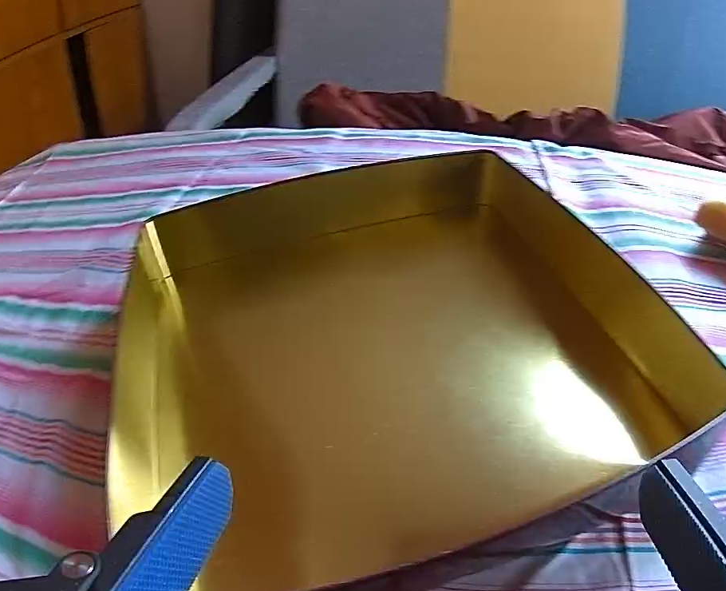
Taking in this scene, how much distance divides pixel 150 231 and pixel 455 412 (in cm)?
24.3

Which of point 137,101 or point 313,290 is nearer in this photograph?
point 313,290

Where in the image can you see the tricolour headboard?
[518,5]

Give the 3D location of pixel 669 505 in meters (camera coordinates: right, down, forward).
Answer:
(0.061, 0.043, 0.079)

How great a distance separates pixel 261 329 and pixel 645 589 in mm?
257

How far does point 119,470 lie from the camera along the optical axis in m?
0.177

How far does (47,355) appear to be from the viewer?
302 millimetres

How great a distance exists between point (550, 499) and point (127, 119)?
1.385 meters

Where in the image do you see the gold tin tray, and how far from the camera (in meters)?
[374,365], 0.276 meters

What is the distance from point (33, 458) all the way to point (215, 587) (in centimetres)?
14.7

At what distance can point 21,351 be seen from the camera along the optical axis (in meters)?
0.308

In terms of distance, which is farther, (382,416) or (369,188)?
(369,188)

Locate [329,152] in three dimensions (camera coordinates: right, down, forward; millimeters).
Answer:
(-39, -154, 512)

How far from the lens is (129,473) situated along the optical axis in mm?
188

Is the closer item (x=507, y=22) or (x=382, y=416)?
(x=382, y=416)

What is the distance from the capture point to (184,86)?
1.342m

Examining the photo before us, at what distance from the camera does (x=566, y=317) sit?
11.55 inches

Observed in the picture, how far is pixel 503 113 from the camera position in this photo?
98.3cm

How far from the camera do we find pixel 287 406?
0.845ft
